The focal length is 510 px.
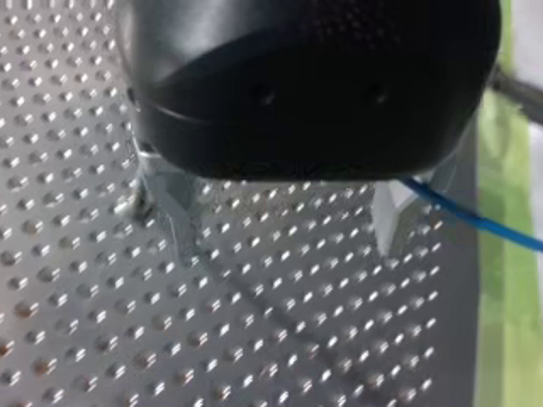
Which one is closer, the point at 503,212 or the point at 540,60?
the point at 503,212

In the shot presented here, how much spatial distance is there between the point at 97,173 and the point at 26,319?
0.093 m

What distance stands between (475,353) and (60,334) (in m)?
0.241

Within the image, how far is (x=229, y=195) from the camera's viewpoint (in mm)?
319

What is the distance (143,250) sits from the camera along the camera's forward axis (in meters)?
0.277

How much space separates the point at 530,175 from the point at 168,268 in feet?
1.066

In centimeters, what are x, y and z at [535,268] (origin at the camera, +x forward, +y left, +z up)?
(38.2, -19.1, -4.8)

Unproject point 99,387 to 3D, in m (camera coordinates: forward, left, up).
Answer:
(0.231, 0.078, -0.084)

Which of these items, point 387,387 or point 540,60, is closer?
point 387,387

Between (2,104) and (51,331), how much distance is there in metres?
0.142

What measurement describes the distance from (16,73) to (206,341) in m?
0.200

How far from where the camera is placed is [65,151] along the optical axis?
0.962 ft

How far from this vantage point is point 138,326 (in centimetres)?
25.3

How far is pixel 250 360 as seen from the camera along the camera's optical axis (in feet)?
0.866

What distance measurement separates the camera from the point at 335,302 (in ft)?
0.995

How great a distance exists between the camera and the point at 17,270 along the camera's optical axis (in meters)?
0.247

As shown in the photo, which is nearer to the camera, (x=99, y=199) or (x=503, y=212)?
(x=99, y=199)

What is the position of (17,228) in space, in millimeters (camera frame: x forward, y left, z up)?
(258, 129, -13)

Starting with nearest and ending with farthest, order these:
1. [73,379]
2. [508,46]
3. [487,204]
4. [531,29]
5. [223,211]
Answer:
[73,379]
[223,211]
[487,204]
[508,46]
[531,29]

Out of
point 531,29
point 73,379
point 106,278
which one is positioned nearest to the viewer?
point 73,379

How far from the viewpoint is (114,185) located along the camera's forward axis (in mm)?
293

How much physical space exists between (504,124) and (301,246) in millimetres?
259

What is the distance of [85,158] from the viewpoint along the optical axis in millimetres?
296
